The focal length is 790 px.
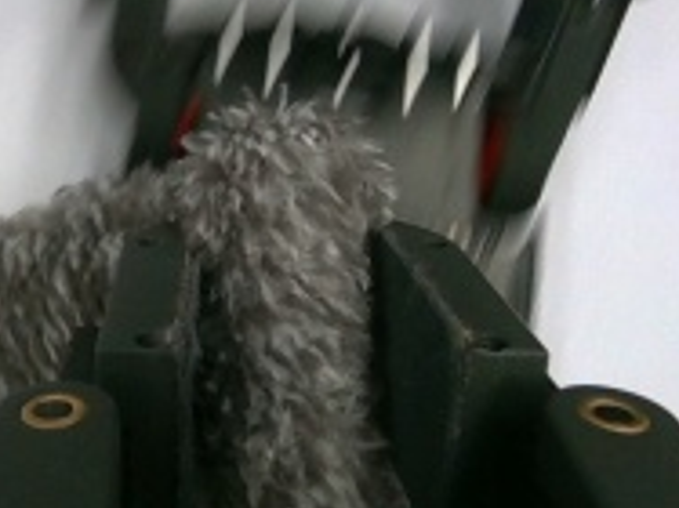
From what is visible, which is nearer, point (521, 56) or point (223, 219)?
point (223, 219)

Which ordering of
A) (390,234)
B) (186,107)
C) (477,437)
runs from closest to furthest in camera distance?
1. (477,437)
2. (390,234)
3. (186,107)

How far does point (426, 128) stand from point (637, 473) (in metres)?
0.084

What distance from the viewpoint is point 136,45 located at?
0.130 metres

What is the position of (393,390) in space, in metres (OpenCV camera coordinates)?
(0.006, 0.015, 0.088)

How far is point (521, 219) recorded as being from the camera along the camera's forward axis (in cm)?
14.8

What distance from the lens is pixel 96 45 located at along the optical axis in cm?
16.2

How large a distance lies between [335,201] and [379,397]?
23mm

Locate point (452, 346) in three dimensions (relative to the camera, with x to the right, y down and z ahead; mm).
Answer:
(10, 8, 75)

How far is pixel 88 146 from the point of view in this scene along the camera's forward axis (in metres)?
0.156

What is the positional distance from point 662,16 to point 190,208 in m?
0.138

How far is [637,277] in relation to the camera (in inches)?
6.78

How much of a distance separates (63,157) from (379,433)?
0.324 feet

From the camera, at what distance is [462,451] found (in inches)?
2.96

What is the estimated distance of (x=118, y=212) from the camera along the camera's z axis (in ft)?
0.318

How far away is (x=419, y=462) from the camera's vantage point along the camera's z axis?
0.080 m

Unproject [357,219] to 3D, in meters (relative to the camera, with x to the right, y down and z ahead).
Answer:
(0.002, -0.004, 0.096)

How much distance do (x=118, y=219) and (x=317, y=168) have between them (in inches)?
1.02

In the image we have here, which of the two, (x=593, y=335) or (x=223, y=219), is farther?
(x=593, y=335)

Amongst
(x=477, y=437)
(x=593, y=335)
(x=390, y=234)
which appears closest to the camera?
(x=477, y=437)

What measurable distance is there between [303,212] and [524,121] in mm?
63

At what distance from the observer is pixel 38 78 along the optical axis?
0.517ft
